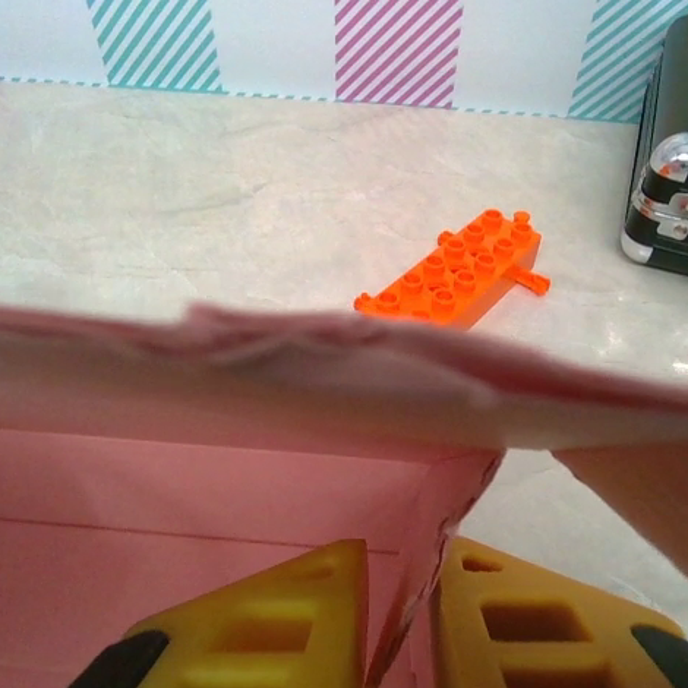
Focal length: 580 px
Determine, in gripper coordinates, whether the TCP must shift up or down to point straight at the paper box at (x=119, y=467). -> Down.
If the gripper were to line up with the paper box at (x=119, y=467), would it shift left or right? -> Left.
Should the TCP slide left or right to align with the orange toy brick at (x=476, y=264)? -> Right.
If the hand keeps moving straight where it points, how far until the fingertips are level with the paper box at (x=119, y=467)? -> 0.055 m.
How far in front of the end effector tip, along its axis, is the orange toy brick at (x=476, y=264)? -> 0.174 m.
